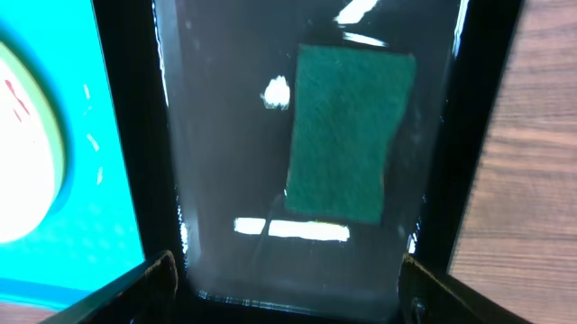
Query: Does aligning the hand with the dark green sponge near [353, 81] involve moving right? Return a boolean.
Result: True
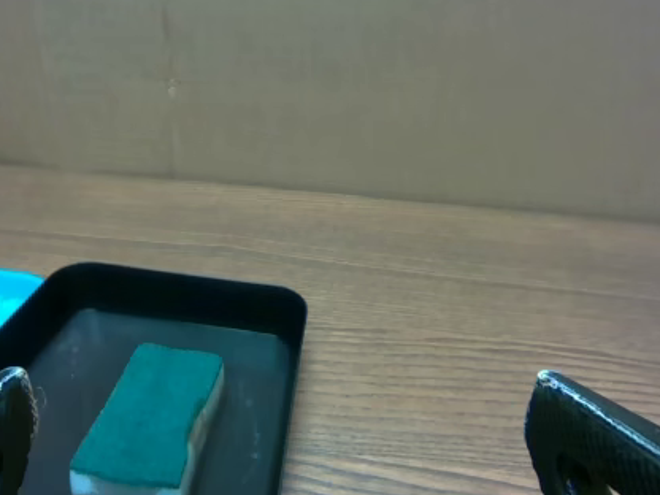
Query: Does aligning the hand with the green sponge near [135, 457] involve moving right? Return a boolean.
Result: False
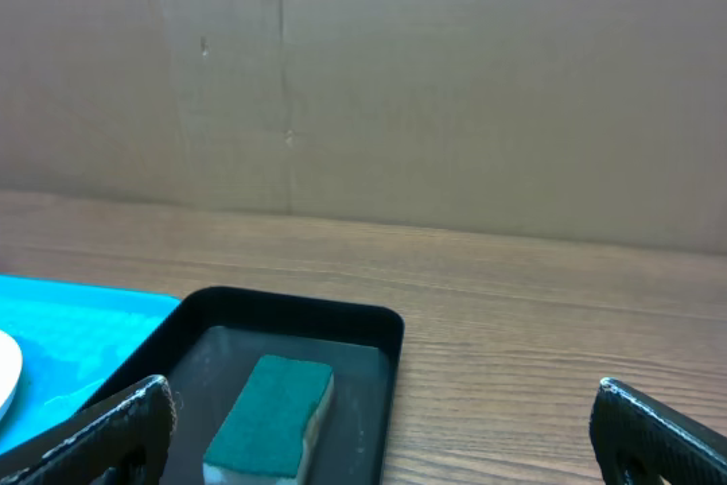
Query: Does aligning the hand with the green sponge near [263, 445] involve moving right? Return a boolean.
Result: False
